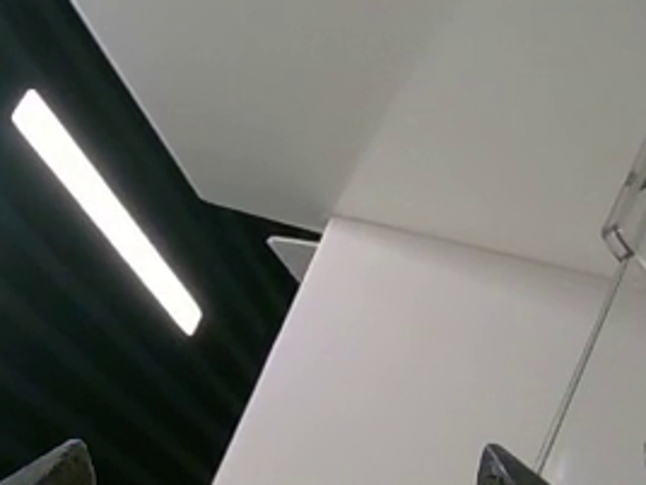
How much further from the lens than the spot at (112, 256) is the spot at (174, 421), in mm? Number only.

476

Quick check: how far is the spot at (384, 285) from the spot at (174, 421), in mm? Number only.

2190

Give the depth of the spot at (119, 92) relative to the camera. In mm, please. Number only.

2628

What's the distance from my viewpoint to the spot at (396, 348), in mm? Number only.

1112

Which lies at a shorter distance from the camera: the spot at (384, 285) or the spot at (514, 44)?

spot at (514, 44)

